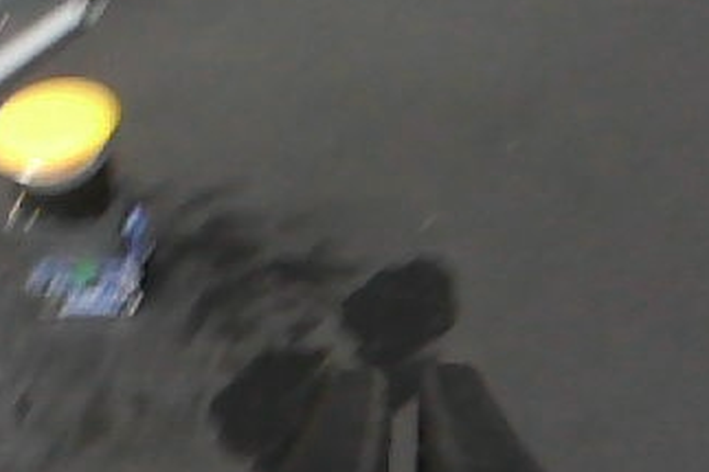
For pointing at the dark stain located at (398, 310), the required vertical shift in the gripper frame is down.
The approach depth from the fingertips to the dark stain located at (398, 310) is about 235 mm.
